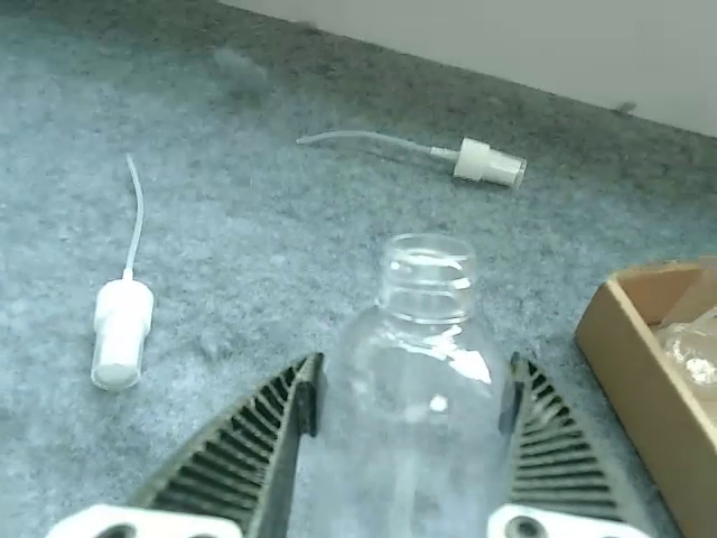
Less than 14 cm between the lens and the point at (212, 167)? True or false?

false

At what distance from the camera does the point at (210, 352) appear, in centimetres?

22.2 cm

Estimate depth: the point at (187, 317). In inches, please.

9.2 in

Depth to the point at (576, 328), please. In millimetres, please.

243 mm

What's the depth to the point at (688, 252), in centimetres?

29.3 cm

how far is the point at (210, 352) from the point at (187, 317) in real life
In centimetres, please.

2.4 cm

